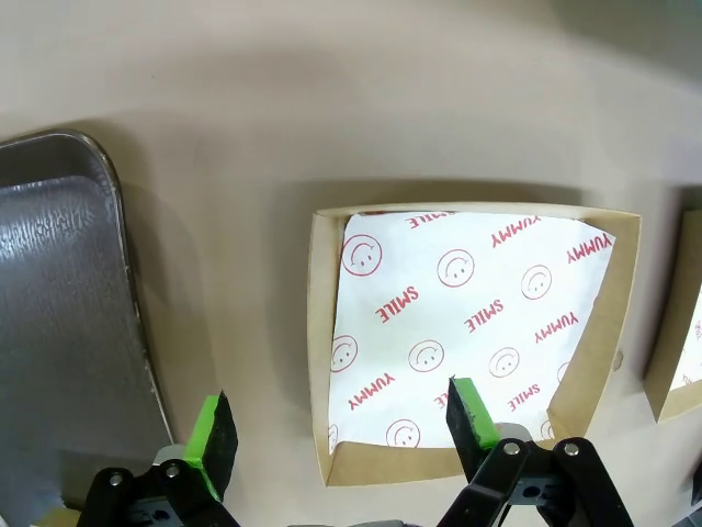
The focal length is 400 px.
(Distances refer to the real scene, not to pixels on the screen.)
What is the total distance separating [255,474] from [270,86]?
0.200 metres

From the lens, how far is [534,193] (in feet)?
0.544

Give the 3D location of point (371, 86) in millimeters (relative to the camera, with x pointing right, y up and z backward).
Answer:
(8, 72, -146)

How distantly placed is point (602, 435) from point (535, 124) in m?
0.218

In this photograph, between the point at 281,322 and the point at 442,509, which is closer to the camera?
the point at 281,322

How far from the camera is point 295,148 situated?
15.1cm

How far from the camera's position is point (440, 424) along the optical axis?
7.80 inches

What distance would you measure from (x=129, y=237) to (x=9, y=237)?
0.074 meters

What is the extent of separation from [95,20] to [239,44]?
0.235ft

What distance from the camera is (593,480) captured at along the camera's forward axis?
0.073 metres

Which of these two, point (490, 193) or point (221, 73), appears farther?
point (490, 193)

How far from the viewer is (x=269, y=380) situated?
18.3 centimetres

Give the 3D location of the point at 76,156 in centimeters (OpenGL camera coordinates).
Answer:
(-10.9, 4.5, -12.7)

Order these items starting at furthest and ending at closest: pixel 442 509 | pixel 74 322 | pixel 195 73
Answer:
pixel 442 509 → pixel 74 322 → pixel 195 73

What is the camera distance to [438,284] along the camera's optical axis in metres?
0.173

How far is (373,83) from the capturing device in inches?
5.75

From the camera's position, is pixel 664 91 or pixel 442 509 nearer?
pixel 664 91

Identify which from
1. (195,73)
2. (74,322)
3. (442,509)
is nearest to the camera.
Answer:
(195,73)

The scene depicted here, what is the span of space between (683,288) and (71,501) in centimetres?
43.0

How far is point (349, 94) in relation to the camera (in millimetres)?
147

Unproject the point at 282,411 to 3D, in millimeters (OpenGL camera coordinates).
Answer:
(-34, -71, -189)

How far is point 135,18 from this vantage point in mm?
126

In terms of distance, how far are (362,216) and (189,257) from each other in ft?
0.248
